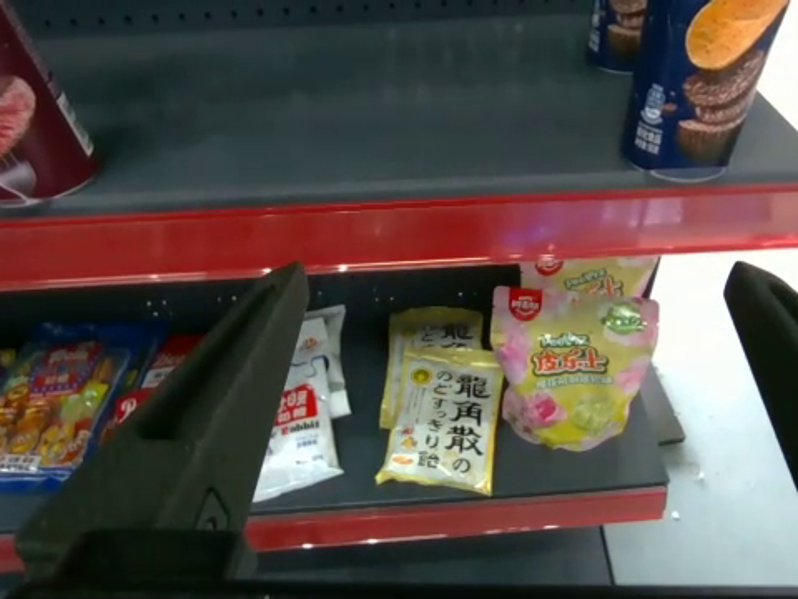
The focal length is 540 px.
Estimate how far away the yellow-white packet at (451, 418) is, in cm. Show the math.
Real span: about 12.3 cm
Edges: (400, 413), (495, 423)
Apparent span = sqrt((495 - 400)^2 + (423 - 413)^2) = 96 px
Distance = focal length * real span / apparent span = 540 * 12.3 / 96 = 69.2 cm
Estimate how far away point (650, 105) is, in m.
0.30
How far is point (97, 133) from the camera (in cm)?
37.4
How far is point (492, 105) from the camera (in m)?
0.39
